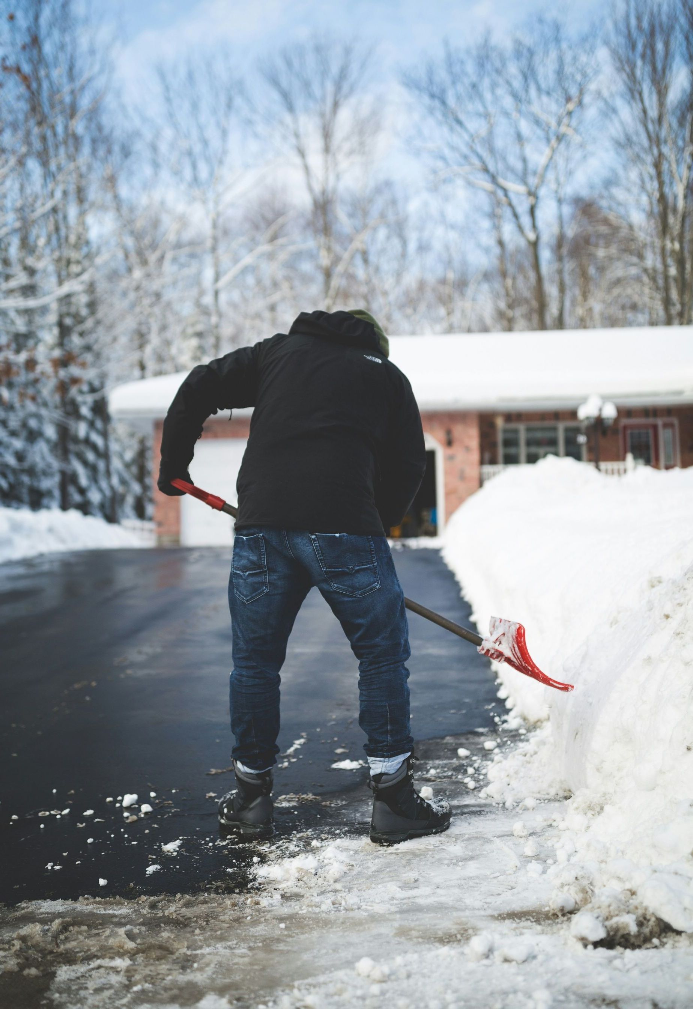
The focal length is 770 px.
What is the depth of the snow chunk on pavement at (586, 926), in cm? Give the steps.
Edges: (570, 929), (606, 929)
Physical size ≈ 7.6 cm
Size in the image = 606 − 570 = 36 px
Depth = focal length × physical size / size in the image = 770 × 7.6 / 36 = 162.6 cm
